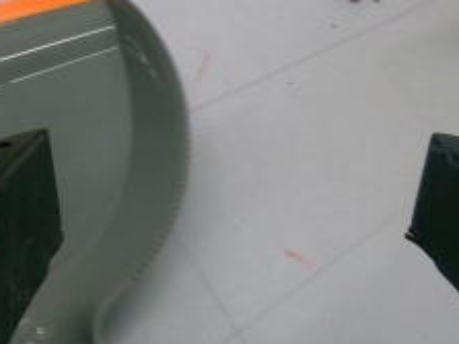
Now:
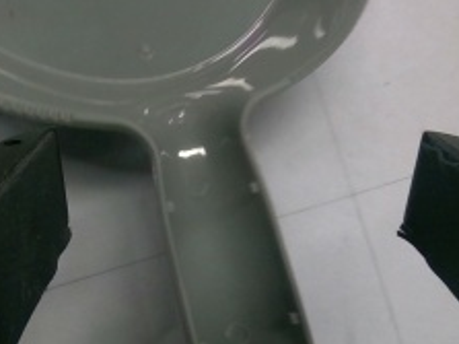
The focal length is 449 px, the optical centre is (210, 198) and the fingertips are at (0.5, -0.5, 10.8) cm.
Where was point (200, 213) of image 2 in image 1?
out of view
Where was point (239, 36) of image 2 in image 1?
[94, 233]
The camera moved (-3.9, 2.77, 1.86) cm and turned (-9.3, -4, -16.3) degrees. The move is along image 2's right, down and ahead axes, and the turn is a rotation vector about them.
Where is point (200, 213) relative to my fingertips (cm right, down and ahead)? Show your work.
Same point in image 1: out of view, so can't triangulate
Depth by eye ≈ 12.0 cm
Right of the camera = (x - centre x) · depth / focal length = (200 - 210) · 12.0 / 449 = -0.3 cm
Down from the camera = (y - centre y) · depth / focal length = (213 - 198) · 12.0 / 449 = 0.4 cm
Offset = (right, down, depth) - fingertips = (-0.3, 0.4, 12.0) - (0.5, -0.5, 10.8) = (-0.8, 0.9, 1.2) cm
Would closing now pinch that exact spot? maybe
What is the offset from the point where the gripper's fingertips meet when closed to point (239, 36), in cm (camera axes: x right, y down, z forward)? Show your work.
Same point in image 1: (94, 233)
Lens distortion: small
With the camera's turn undone = (94, 233) rotated by (9.3, 4, 16.3) degrees = (131, 132)
Shift in x = 131 - 239 = -108 px
Pixels from centre = 131 - 210 = -79 px
Depth = (focal length · move right - pixels from centre · move ahead) / shift = (449 · (-3.9) - (-79) · 1.86) / (-108) = (-1751.1 - (-146.94)) / (-108) = -1604.16 / (-108) = 14.9 cm
Right of the camera = (x - centre x) · depth / focal length = (239 - 210) · 14.9 / 449 = 1.0 cm
Down from the camera = (y - centre y) · depth / focal length = (36 - 198) · 14.9 / 449 = -5.4 cm
Offset = (right, down, depth) - fingertips = (1.0, -5.4, 14.9) - (0.5, -0.5, 10.8) = (0.5, -4.9, 4.1) cm
Would closing now pinch that exact spot? no
